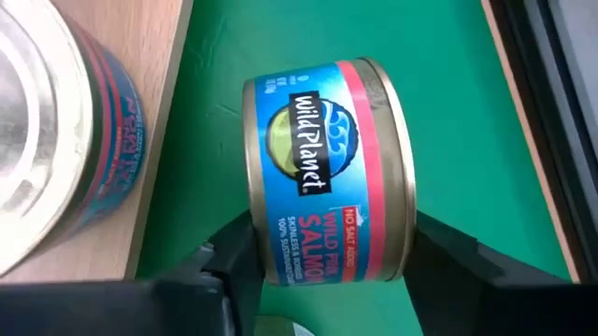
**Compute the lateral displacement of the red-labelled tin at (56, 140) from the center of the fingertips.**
left: 2.5 inches

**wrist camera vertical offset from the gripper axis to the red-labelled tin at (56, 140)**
up: 1.5 inches

